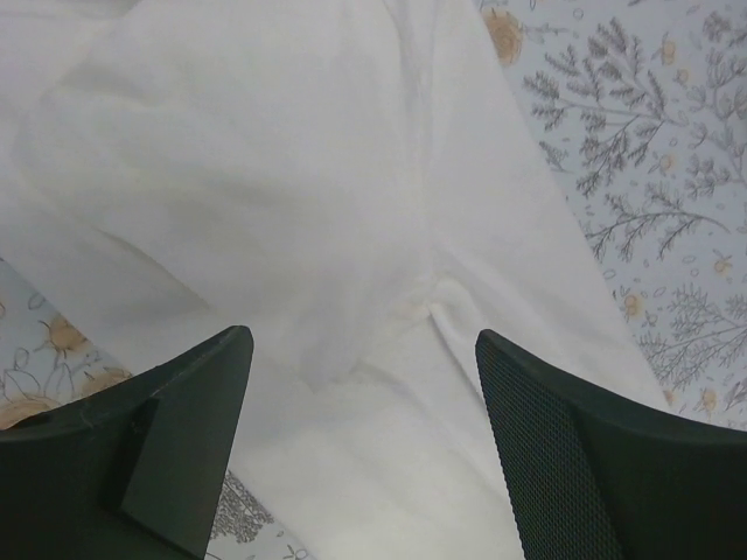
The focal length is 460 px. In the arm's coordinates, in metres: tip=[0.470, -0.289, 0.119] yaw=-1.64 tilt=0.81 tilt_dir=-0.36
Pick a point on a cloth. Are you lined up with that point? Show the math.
Cloth: at (320, 175)
Spot straight below the gripper: (308, 298)
Offset right in the image: about 0.008 m
Offset up in the image: about 0.065 m
Image right, in the arm's axes = (cos(yaw), sin(yaw)) = (cos(-1.64), sin(-1.64)) = (-0.069, -0.998)
Image up, in the arm's axes = (-sin(yaw), cos(yaw)) = (0.998, -0.069)
Move = offset right * image right + offset up * image up = 0.008 * (-0.069, -0.998) + 0.065 * (0.998, -0.069) = (0.064, -0.012) m
Target = tip + move = (0.470, -0.289) + (0.064, -0.012) = (0.534, -0.301) m
Distance to move = sqrt(0.064^2 + (-0.012)^2) = 0.065 m
Lined up (within 0.02 m)? 0.065 >= 0.02, so no
